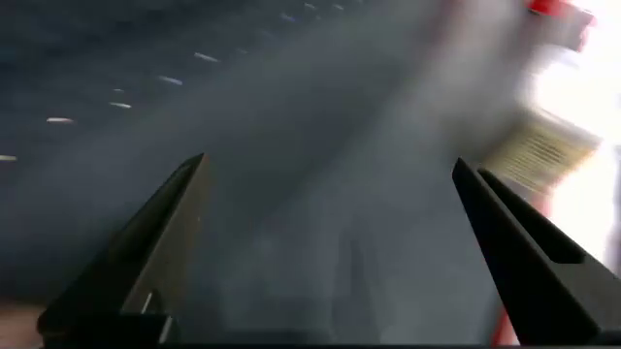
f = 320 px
How much distance separates the camera from the spot at (355, 333) (cm)? Reply in plain English. Answer: I'd estimate 16.8 centimeters.
Which object, the spot at (260, 213) or the spot at (370, 35), has more distance to the camera? Reply in plain English. Answer: The spot at (370, 35) is more distant.
how far is the spot at (355, 333) from the spot at (139, 173) in real life
Report lengths in cm. Reply in plain English. Answer: It comes to 17.4 centimeters.
Tell me the distance from the camera to the spot at (229, 327). Report lengths in cm. Reply in plain English. Answer: It's roughly 16.2 centimeters from the lens.
what is distance of the spot at (393, 201) to the camera
Report lengths in cm. Reply in plain English. Answer: Depth: 23.0 centimeters.
